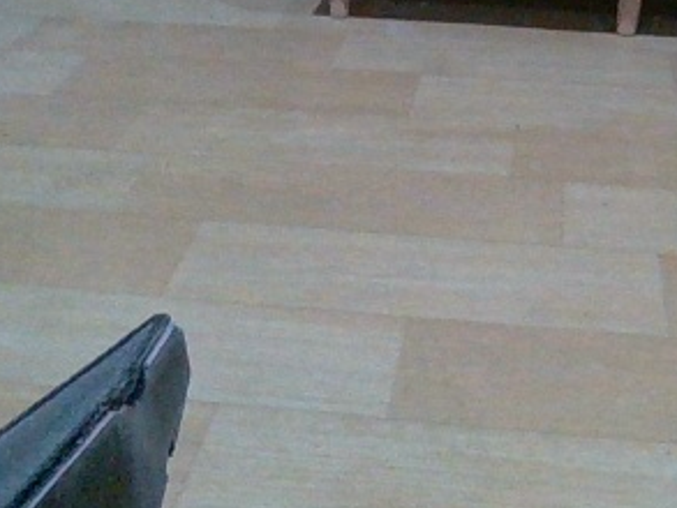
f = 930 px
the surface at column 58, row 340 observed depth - 884 mm.
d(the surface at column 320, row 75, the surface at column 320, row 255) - 407 mm.
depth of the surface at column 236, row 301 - 911 mm.
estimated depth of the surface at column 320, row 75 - 1282 mm.
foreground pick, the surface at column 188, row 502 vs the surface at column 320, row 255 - The surface at column 188, row 502.
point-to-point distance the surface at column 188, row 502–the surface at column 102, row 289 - 278 mm.
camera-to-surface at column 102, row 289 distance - 937 mm.
